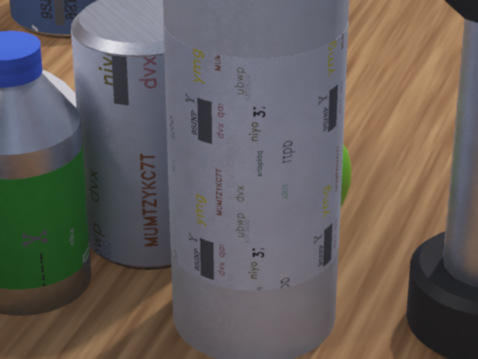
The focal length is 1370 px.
depth at the surface at column 457, row 129 (centimetres): 57.5
the surface at column 383, row 236 depth from viewpoint (centimetres): 69.6
the surface at column 328, row 91 vs the surface at column 429, row 28 nearer camera: surface at column 328, row 91
the surface at column 64, row 22 distance to camera (centimetres): 89.0
estimated depth of the surface at column 271, row 267 (centimetres): 58.2
estimated depth of the surface at column 250, row 164 (centimetres): 55.5
